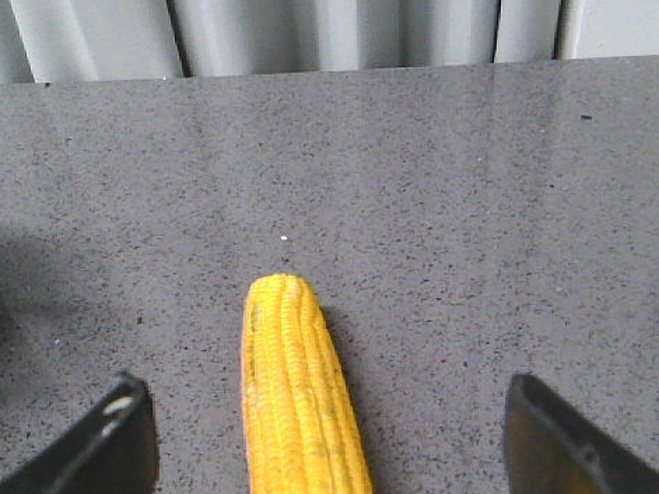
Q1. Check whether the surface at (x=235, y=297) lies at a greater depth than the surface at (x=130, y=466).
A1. yep

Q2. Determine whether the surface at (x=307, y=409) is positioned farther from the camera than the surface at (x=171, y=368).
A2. nope

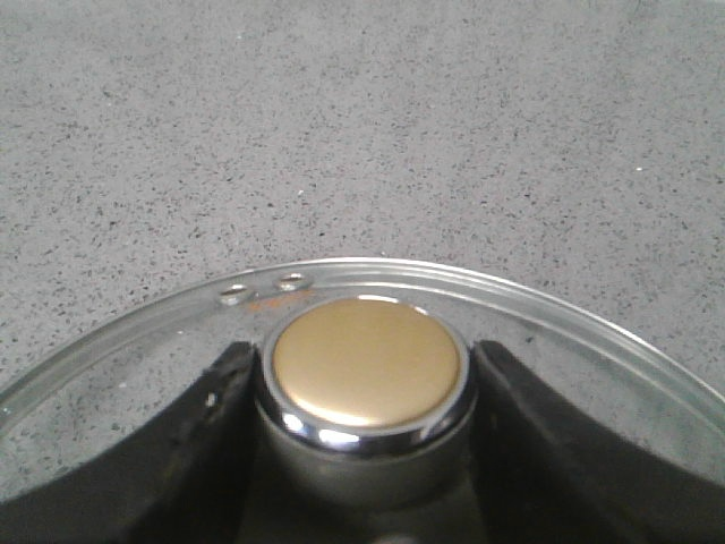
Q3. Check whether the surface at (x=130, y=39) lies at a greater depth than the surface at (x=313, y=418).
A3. yep

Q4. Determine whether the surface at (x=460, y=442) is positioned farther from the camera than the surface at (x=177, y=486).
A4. yep

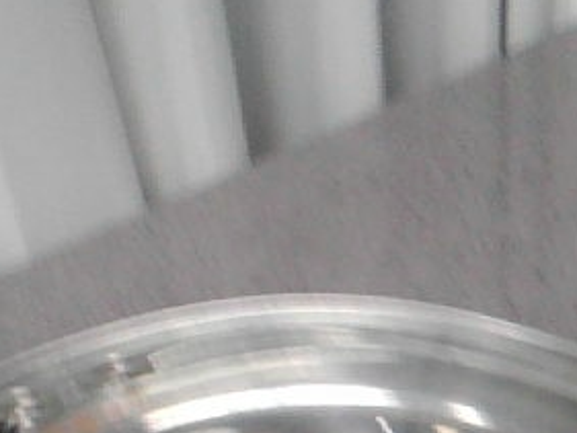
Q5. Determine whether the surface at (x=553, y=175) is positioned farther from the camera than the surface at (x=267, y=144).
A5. nope

